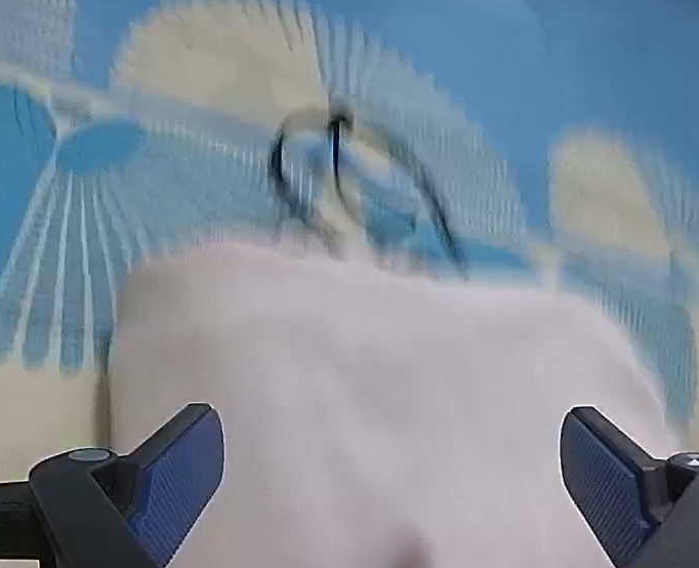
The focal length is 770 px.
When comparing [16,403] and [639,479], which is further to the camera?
[16,403]

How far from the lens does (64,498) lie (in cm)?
8.8

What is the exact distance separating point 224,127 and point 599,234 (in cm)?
26.6

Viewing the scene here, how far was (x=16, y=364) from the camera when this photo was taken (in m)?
0.253

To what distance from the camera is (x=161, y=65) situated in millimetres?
381

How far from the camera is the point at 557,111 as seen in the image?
0.570 meters

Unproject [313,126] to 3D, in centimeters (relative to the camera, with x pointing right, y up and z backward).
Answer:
(-2.1, 8.7, -41.3)

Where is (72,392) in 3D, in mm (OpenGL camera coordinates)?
(-100, -39, -259)

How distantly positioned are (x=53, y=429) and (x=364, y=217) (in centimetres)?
20.2

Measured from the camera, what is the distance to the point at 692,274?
1.744 ft

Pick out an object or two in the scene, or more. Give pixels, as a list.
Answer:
- white knit garment (402, 395)

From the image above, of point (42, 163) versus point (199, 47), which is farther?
point (199, 47)

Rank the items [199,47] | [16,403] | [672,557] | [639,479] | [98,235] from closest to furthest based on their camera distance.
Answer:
[672,557]
[639,479]
[16,403]
[98,235]
[199,47]

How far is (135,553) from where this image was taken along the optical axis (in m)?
0.077

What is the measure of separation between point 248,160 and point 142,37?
95 millimetres

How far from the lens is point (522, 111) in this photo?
21.19 inches

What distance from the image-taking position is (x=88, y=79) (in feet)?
1.146

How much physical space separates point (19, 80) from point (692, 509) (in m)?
0.336
